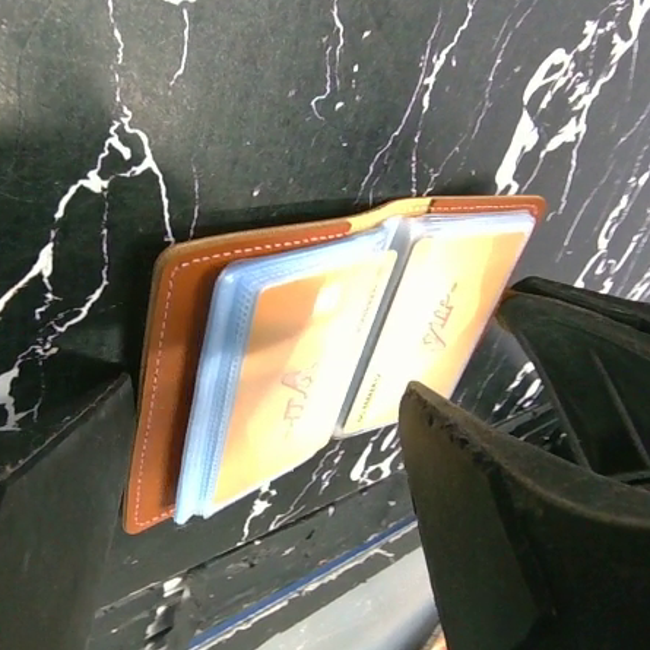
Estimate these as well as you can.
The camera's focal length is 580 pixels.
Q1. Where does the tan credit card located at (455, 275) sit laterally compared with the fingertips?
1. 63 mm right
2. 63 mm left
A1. 1. 63 mm right

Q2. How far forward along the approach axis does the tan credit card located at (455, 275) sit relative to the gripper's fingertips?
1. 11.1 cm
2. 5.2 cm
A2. 2. 5.2 cm

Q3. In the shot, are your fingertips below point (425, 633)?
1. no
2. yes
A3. 1. no

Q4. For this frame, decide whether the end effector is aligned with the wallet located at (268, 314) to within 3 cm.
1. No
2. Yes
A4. 2. Yes

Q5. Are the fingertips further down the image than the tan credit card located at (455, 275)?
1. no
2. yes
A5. 2. yes

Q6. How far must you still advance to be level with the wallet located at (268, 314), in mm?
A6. 11 mm

